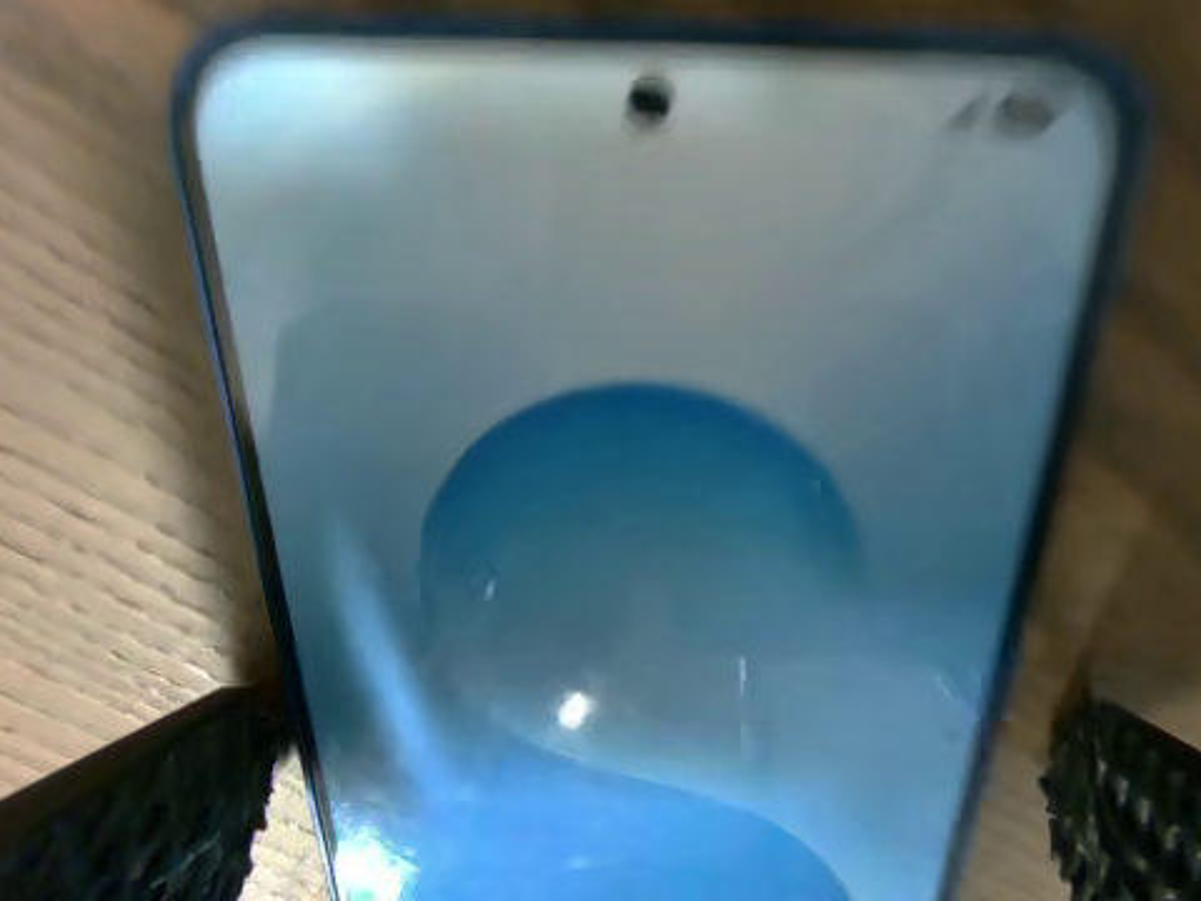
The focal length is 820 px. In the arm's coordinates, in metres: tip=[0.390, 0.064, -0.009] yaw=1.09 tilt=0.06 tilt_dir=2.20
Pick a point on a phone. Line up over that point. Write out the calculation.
Phone: at (651, 501)
Spot straight below the gripper: (657, 739)
Offset right in the picture ≈ -0.001 m
Offset up in the picture ≈ 0.034 m
Picture right, in the arm's axes = (cos(yaw), sin(yaw)) = (cos(1.09), sin(1.09)) = (0.462, 0.887)
Picture up, in the arm's axes = (-sin(yaw), cos(yaw)) = (-0.887, 0.462)
Move = offset right × picture right + offset up × picture up = -0.001 × (0.462, 0.887) + 0.034 × (-0.887, 0.462) = (-0.031, 0.015) m
Goal = tip + move = (0.390, 0.064) + (-0.031, 0.015) = (0.359, 0.079) m
Distance to move = √((-0.031)² + 0.015²) = 0.034 m
Lined up already (within 0.02 m)? 0.034 ≥ 0.02, so no
